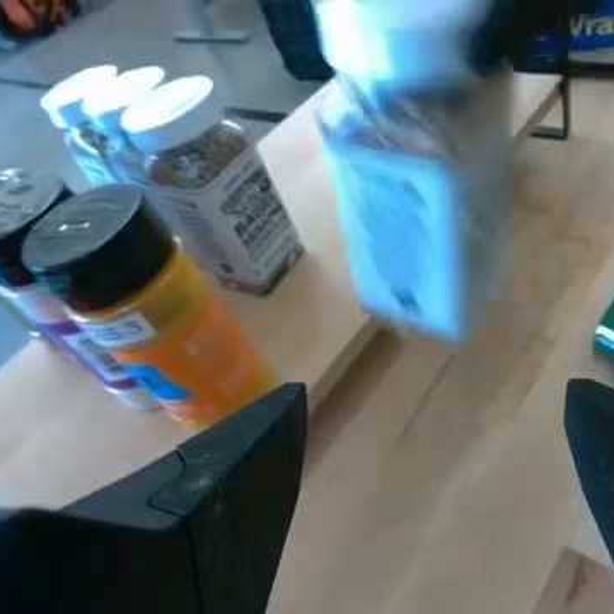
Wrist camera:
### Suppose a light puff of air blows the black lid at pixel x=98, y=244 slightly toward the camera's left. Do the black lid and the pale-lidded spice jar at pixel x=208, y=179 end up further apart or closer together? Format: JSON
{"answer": "further apart"}

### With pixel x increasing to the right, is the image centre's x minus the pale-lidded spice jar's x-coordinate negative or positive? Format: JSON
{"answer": "positive"}

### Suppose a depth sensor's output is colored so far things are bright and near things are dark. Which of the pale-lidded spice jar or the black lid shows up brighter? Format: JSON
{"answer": "the pale-lidded spice jar"}

